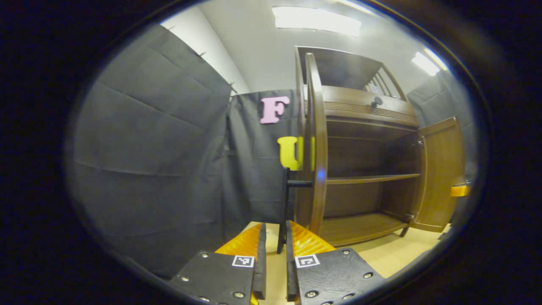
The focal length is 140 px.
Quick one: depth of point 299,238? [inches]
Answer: 3.4 in.
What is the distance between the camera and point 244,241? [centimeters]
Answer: 8.5 cm.
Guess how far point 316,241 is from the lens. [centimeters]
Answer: 7.9 cm.
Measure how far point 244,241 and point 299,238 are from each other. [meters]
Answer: 0.043 m.
